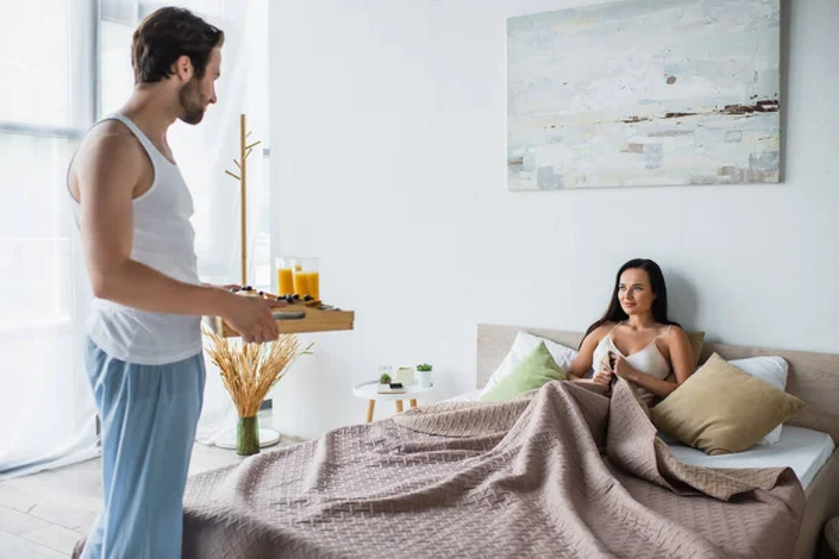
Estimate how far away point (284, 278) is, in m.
2.193
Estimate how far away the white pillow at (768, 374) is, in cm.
291.4
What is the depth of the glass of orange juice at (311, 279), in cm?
208.2
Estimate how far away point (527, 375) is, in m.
3.146
